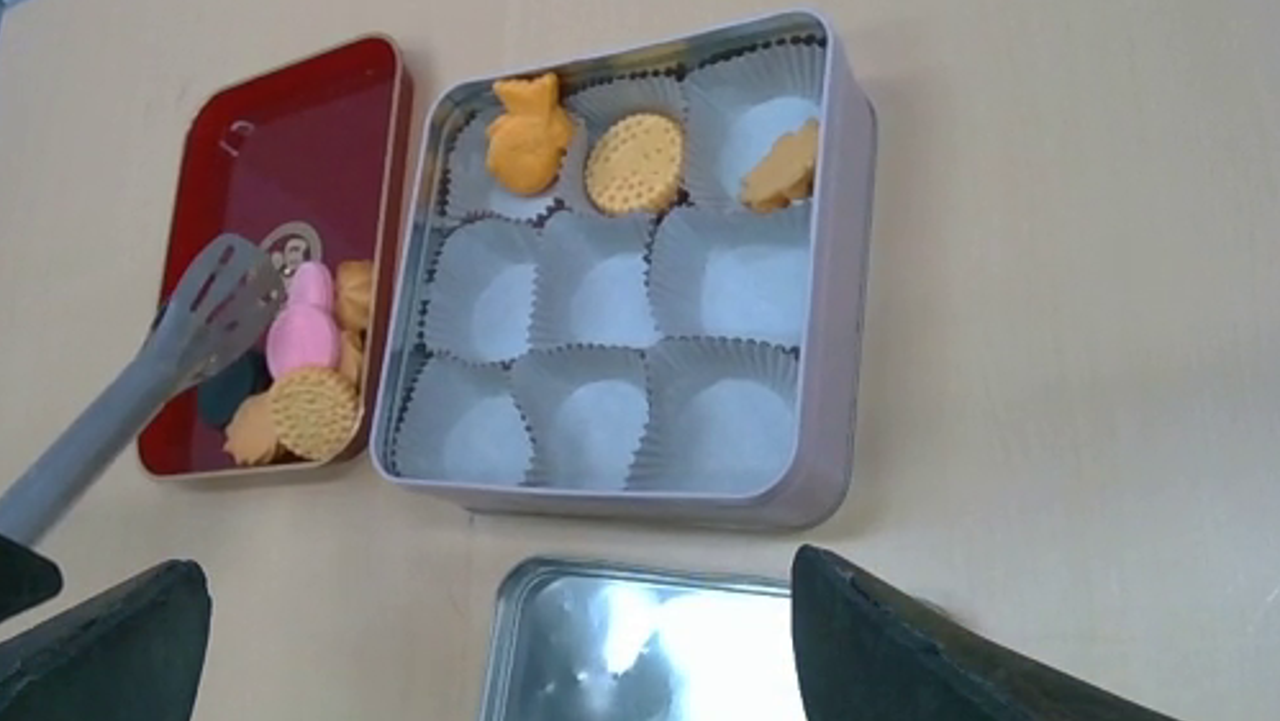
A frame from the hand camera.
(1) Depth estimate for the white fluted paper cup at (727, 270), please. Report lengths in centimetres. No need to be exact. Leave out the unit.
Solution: 40
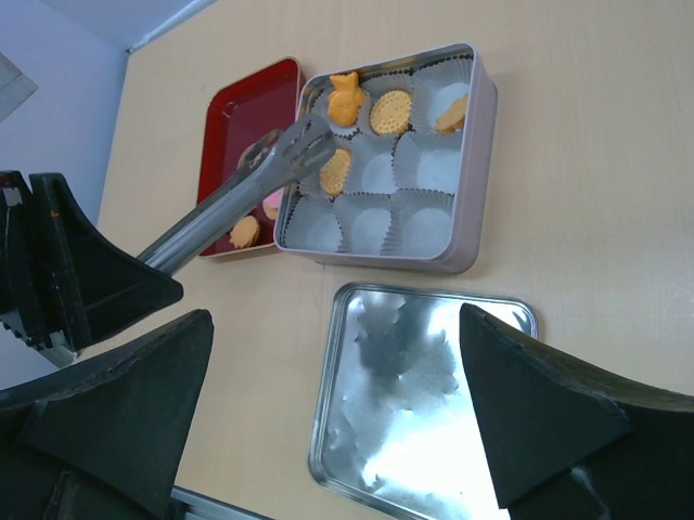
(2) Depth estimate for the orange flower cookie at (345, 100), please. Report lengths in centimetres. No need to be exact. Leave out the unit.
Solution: 42
